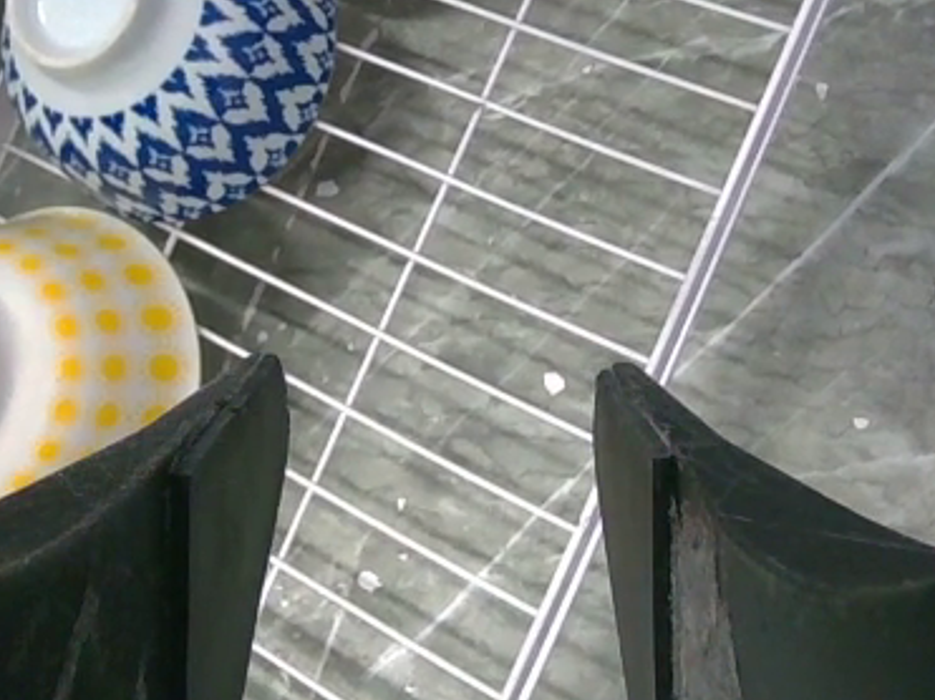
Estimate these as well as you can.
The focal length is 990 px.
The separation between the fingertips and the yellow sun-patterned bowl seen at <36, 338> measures 7.3 inches.
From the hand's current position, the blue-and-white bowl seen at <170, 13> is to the left.
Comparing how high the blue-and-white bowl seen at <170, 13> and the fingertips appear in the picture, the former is higher.
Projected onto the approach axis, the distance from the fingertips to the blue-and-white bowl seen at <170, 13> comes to 6.2 inches.
